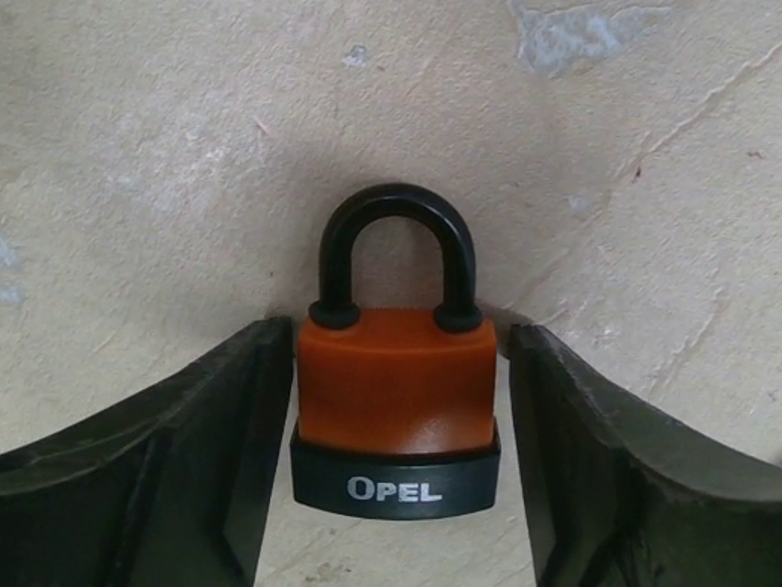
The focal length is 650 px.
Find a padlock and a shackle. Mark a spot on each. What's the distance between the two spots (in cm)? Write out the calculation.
Padlock: pixel (394, 442), depth: about 13.5 cm
Shackle: pixel (385, 201), depth: about 13.1 cm
Gap across the image: about 5.0 cm
Depth gap = 13.5 - 13.1 = 0.4 cm
Straight-line distance = sqrt(gap across the image^2 + depth gap^2) = sqrt(5.0^2 + 0.4^2) = 5.0 cm
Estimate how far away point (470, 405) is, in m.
0.135
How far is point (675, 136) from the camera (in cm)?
13.3
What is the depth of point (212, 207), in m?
0.139
